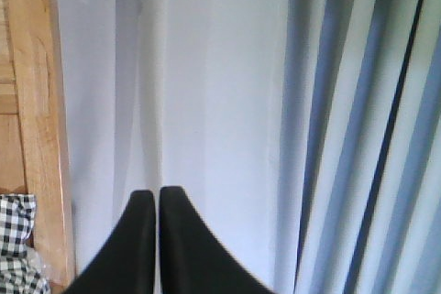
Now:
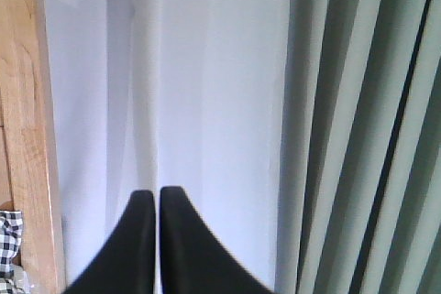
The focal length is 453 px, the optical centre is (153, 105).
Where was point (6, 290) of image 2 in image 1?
[20, 268]
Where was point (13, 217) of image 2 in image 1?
[26, 200]
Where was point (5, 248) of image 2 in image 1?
[19, 229]
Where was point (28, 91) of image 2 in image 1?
[43, 80]
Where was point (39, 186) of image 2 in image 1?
[52, 171]
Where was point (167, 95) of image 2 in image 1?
[172, 86]
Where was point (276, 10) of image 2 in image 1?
[276, 6]
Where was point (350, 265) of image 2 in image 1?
[348, 253]
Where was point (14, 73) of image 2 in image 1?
[29, 64]
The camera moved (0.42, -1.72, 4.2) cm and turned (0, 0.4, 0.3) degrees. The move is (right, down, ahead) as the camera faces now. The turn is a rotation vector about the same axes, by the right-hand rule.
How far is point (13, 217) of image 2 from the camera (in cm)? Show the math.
Same point in image 1: (26, 200)
Lens distortion: small
Without the rotation = (26, 200) rotated by (0, -0.4, -0.3) degrees = (23, 201)
Shift in y = 201 - 217 = -16 px
Pixels from centre = 201 - 105 = 96 px
Depth = (focal length * move down - pixels from centre * move ahead) / shift = (453 * (-1.72) - 96 * 4.2) / (-16) = (-779.16 - 403.2) / (-16) = -1182.36 / (-16) = 73.9 cm
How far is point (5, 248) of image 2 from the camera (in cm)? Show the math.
Same point in image 1: (19, 229)
Lens distortion: small
Without the rotation = (19, 229) rotated by (0, -0.4, -0.3) degrees = (16, 230)
Shift in y = 230 - 248 = -18 px
Pixels from centre = 230 - 105 = 125 px
Depth = (focal length * move down - pixels from centre * move ahead) / shift = (453 * (-1.72) - 125 * 4.2) / (-18) = (-779.16 - 525) / (-18) = -1304.16 / (-18) = 72.5 cm
